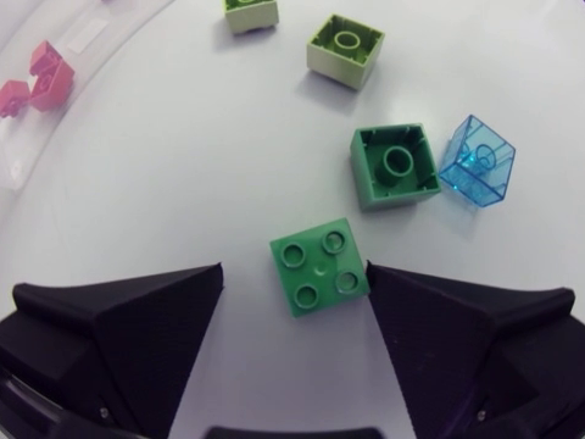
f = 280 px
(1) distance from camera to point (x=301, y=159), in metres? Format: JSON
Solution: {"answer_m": 0.130}
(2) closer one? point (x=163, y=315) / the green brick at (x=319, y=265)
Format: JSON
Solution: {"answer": "point (x=163, y=315)"}
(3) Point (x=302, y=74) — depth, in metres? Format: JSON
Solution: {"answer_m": 0.138}
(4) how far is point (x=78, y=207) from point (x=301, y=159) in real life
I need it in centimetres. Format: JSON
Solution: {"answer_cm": 13.8}
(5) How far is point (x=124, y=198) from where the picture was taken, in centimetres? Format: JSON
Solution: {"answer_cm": 13.1}
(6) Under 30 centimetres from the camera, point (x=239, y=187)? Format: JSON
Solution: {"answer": true}
